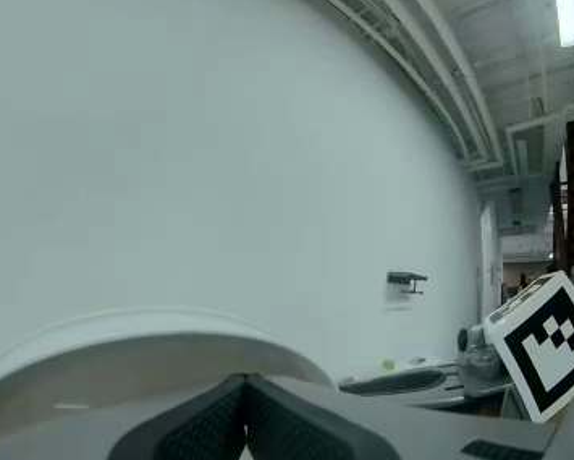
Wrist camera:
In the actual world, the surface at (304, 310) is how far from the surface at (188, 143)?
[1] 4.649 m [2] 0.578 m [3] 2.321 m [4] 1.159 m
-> 2
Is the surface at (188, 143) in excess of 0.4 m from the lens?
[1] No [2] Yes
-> 2
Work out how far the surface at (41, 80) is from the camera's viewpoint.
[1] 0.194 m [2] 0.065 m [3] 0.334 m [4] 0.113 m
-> 3
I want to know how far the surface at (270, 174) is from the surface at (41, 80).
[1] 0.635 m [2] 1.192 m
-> 1
